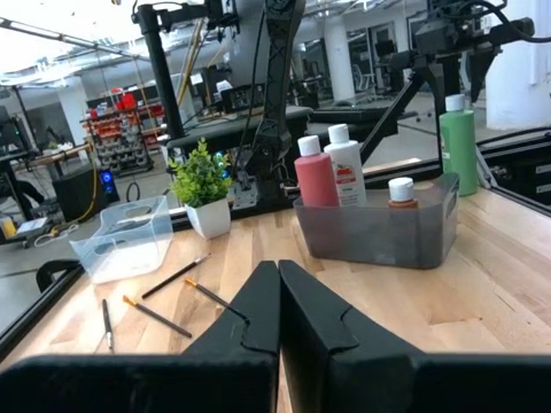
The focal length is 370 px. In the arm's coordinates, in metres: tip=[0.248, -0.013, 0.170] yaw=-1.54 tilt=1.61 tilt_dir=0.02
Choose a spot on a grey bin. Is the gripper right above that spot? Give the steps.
Grey bin: pixel (366, 234)
Going straight down, the gripper lands: below the image
Offset right in the image ≈ 0.111 m
Offset up in the image ≈ 0.332 m
Image right, in the arm's axes = (cos(yaw), sin(yaw)) = (cos(-1.54), sin(-1.54)) = (0.031, -1.000)
Image up, in the arm's axes = (-sin(yaw), cos(yaw)) = (1.000, 0.031)
Move = offset right × image right + offset up × image up = 0.111 × (0.031, -1.000) + 0.332 × (1.000, 0.031) = (0.335, -0.101) m
New position = tip + move = (0.248, -0.013) + (0.335, -0.101) = (0.583, -0.114) m
Distance to move = √(0.335² + (-0.101)²) = 0.350 m
Lined up (within 0.02 m)? 0.350 ≥ 0.02, so no
